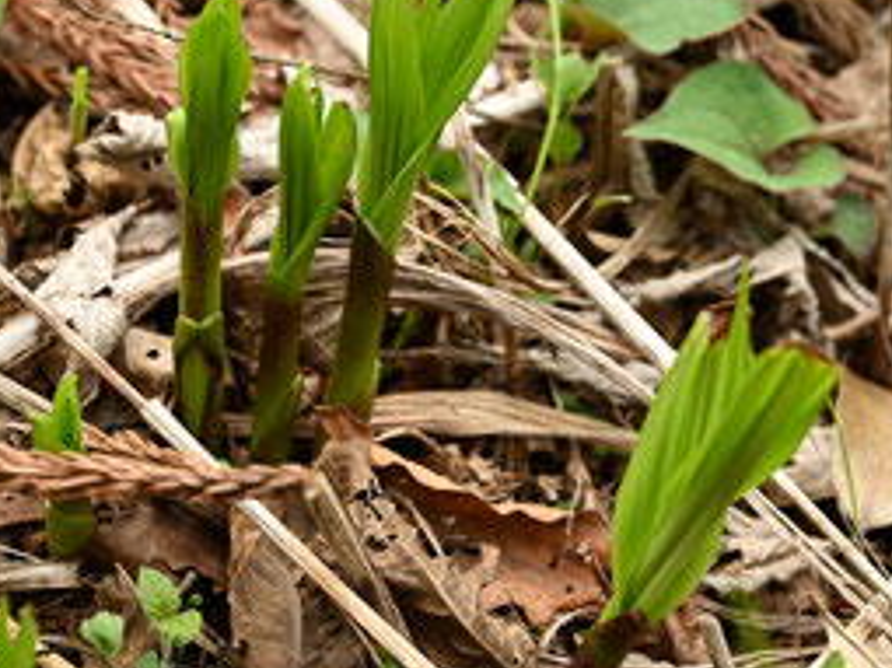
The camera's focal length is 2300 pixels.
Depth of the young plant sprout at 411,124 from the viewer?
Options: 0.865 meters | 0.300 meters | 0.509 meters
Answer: 0.509 meters
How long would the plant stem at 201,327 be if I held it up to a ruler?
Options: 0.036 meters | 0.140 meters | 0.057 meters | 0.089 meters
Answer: 0.057 meters
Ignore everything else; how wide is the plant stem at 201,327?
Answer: 0.011 meters
